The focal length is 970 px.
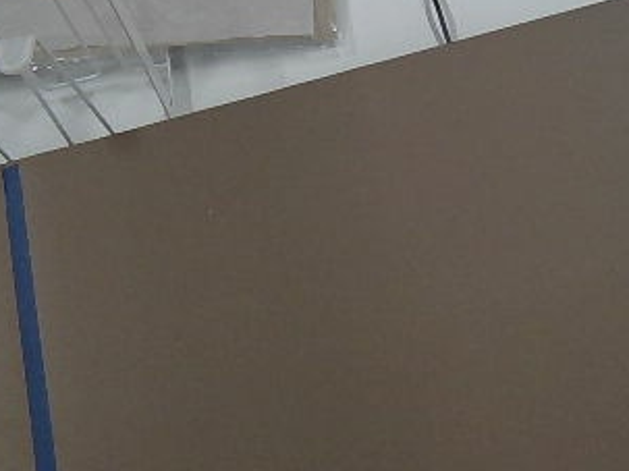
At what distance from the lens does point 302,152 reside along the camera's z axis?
0.56 m

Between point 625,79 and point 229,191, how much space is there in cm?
23.8

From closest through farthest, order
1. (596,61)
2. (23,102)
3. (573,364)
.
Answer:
(573,364) < (596,61) < (23,102)

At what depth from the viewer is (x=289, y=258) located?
530 millimetres

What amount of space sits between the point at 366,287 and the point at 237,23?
28.0 centimetres

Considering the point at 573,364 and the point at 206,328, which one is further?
the point at 206,328

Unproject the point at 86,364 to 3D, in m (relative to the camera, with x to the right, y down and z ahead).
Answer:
(-0.119, 0.067, 0.520)

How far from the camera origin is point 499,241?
1.696ft

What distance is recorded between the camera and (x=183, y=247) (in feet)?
1.77

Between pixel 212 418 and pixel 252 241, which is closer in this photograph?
pixel 212 418

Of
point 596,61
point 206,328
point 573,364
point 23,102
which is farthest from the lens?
point 23,102

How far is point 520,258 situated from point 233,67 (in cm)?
29.2

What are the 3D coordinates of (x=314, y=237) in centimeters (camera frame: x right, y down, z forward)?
(0.0, 0.1, 53.2)

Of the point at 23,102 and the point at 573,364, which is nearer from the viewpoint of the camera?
the point at 573,364

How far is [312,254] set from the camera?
0.53m

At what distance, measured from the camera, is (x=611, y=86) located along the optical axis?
0.55 meters

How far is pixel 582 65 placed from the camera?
554mm

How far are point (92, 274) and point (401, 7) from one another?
0.32m

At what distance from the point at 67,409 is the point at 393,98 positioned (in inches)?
9.70

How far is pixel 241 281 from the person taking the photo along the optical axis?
0.53 meters

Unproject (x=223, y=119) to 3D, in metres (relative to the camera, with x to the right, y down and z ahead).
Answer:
(-0.053, -0.068, 0.571)

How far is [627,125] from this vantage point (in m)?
0.53

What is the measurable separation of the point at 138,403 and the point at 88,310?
61 mm
